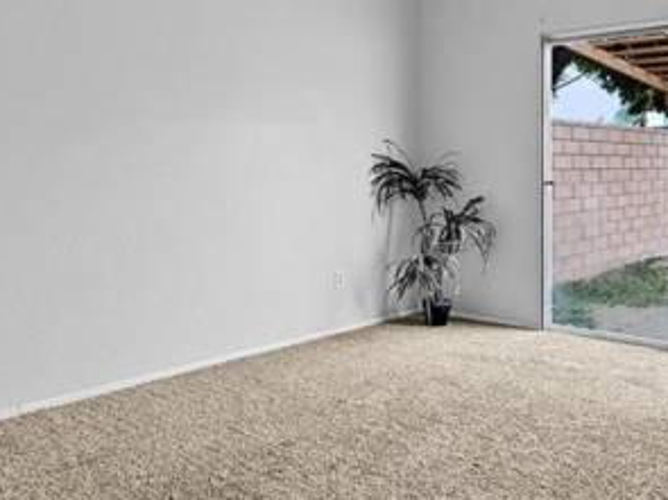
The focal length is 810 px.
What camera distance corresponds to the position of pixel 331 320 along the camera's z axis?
4946 mm

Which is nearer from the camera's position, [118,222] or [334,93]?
[118,222]

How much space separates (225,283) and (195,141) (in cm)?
77

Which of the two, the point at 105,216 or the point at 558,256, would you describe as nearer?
the point at 105,216

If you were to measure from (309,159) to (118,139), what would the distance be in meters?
1.25

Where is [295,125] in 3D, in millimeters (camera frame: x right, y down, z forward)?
(-212, -735, 4635)

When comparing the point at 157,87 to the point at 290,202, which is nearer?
the point at 157,87

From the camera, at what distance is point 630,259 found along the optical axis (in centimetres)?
477

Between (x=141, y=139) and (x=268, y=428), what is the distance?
1.53 m

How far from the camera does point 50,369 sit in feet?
12.1

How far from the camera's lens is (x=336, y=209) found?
4905mm

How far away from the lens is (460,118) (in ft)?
17.2

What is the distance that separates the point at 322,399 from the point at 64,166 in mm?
1544

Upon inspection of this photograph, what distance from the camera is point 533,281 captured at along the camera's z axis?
16.4ft

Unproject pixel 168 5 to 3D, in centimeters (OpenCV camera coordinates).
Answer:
(-81, -122, 394)

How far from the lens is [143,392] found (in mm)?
3859

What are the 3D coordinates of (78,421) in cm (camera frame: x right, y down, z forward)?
(-103, 69, 347)

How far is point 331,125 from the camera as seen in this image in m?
4.84

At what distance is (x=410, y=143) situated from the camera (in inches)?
214

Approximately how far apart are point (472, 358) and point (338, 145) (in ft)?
4.99

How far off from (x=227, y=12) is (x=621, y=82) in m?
2.38
